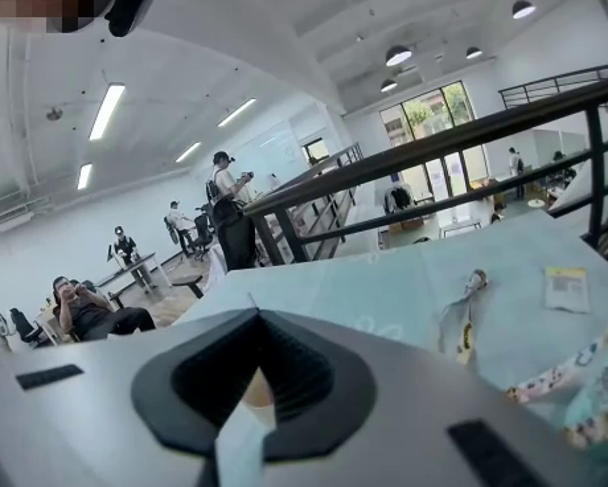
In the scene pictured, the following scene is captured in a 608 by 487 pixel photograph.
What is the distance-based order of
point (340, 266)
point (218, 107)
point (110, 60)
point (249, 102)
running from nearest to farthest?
point (340, 266), point (110, 60), point (249, 102), point (218, 107)

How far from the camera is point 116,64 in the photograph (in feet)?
4.247

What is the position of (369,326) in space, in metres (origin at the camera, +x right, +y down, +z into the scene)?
(0.135, 0.169, 0.403)

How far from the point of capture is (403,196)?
21.941 ft

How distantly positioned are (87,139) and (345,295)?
504.1 centimetres

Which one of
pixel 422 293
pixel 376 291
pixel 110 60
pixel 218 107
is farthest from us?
pixel 218 107

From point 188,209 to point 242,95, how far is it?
3.788 metres

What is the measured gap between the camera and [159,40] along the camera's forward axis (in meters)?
1.397

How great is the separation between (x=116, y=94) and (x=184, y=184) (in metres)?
4.657

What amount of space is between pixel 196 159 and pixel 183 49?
360.5cm

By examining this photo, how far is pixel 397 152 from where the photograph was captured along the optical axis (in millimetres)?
584

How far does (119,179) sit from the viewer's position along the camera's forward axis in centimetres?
372.1

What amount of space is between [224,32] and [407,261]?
1677 millimetres

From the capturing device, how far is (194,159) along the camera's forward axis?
16.711 feet

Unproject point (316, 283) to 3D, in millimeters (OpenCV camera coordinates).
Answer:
(40, 124, 622)

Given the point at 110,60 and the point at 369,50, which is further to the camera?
the point at 369,50

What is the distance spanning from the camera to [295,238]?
0.888 m

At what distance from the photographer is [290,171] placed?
4841mm

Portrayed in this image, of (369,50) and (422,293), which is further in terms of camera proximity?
(369,50)

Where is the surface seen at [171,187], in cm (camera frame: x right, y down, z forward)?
(-410.2, -168.3, 518.5)

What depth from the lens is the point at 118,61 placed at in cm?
127.2

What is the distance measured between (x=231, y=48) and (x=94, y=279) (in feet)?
18.957

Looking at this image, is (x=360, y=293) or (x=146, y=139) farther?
(x=146, y=139)
